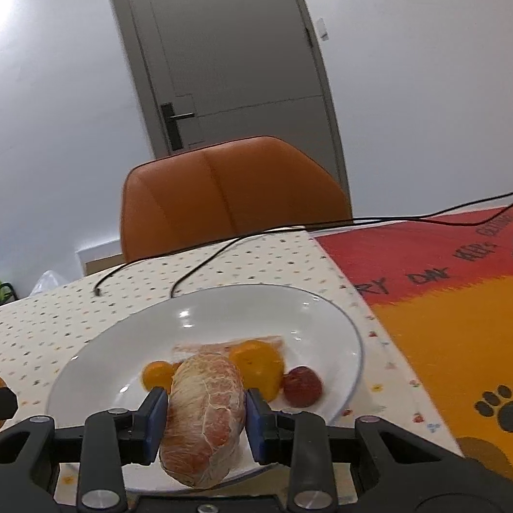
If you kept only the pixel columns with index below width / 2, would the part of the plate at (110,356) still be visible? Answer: yes
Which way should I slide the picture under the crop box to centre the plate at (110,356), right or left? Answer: right
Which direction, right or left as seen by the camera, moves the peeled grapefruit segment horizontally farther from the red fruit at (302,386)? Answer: left
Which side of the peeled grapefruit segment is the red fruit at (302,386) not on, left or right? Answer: left
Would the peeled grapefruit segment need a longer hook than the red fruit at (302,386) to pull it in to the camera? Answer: no
